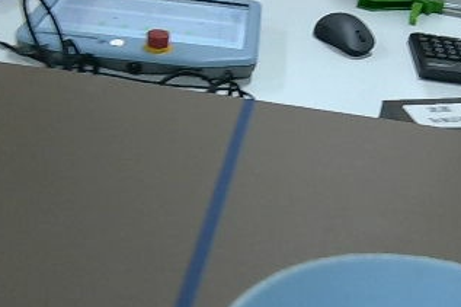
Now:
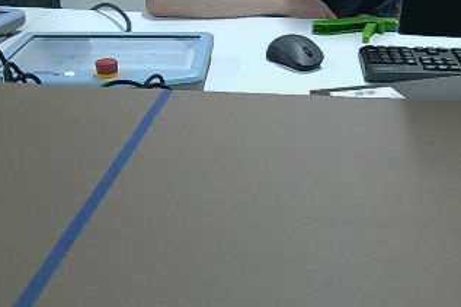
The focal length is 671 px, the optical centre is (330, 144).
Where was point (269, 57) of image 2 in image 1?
[317, 35]
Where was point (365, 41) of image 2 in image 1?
[413, 23]
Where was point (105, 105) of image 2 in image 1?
[188, 116]
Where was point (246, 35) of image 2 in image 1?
[291, 4]
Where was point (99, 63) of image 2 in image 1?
[151, 34]
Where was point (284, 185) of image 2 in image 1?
[397, 249]
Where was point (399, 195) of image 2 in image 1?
out of view
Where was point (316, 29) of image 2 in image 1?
[361, 3]
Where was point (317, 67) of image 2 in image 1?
[368, 53]
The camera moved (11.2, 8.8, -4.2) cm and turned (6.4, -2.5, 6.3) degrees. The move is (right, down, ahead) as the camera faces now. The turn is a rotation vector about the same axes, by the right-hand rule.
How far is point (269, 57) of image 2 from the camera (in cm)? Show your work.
Same point in image 1: (317, 35)
Lens distortion: small
With the camera's turn undone = (317, 35) rotated by (-6.4, 2.5, -6.3) degrees = (339, 111)
Parallax in x = 339 - 269 = 70 px
Pixels from centre = 339 - 330 = 9 px
Depth = (focal length * move right - pixels from centre * move ahead) / parallax = (671 * 11.2 - 9 * (-4.2)) / 70 = (7515.2 - (-37.8)) / 70 = 7553 / 70 = 107.9 cm
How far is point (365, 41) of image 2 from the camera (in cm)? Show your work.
Same point in image 1: (413, 23)
Lens distortion: small
With the camera's turn undone = (413, 23) rotated by (-6.4, 2.5, -6.3) degrees = (432, 89)
Parallax in x = 432 - 365 = 67 px
Pixels from centre = 432 - 330 = 102 px
Depth = (focal length * move right - pixels from centre * move ahead) / parallax = (671 * 11.2 - 102 * (-4.2)) / 67 = (7515.2 - (-428.4)) / 67 = 7943.6 / 67 = 118.6 cm
